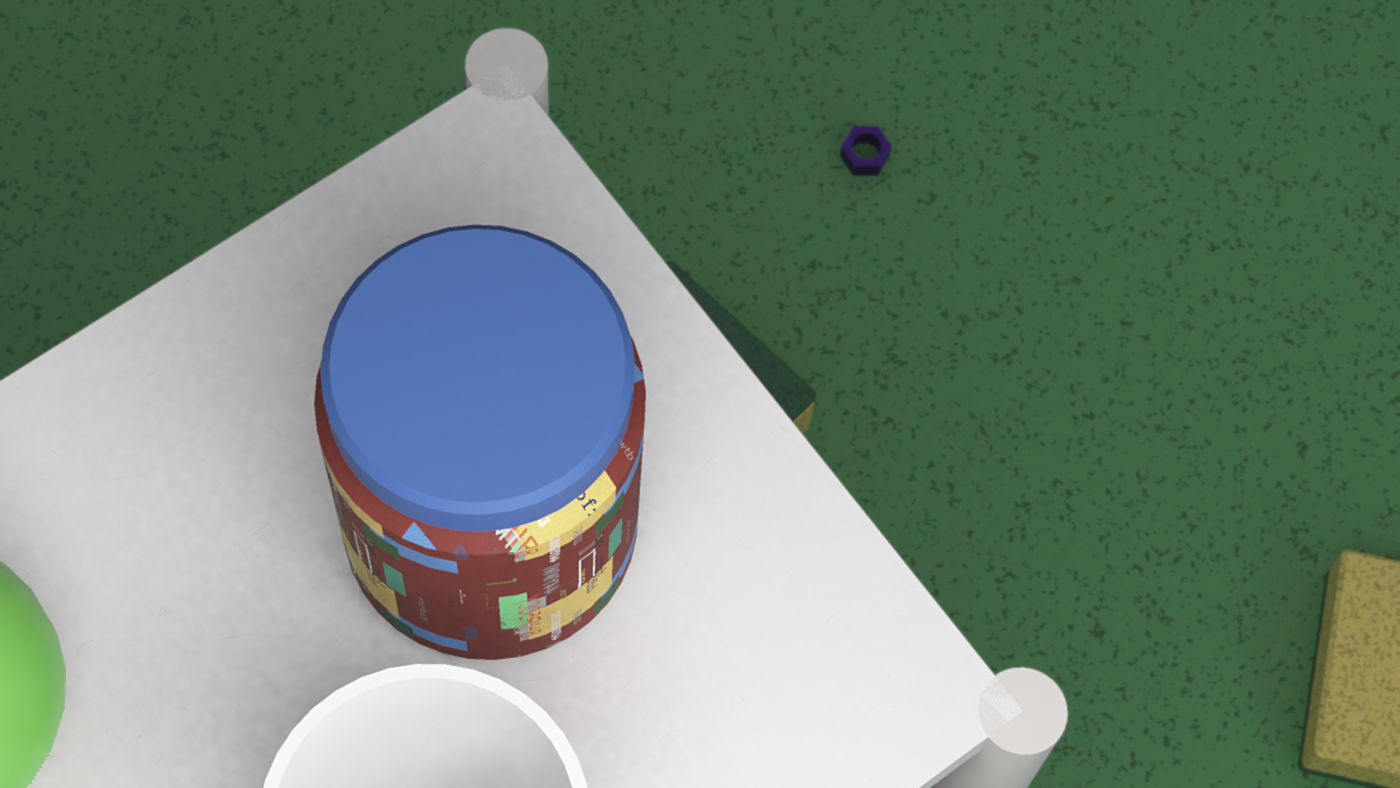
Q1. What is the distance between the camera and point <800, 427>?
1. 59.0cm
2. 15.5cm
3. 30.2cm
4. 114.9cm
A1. 4.

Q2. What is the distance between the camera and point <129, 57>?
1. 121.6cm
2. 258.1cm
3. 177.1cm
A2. 1.

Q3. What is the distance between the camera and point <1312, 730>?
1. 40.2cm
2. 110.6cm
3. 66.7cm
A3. 2.

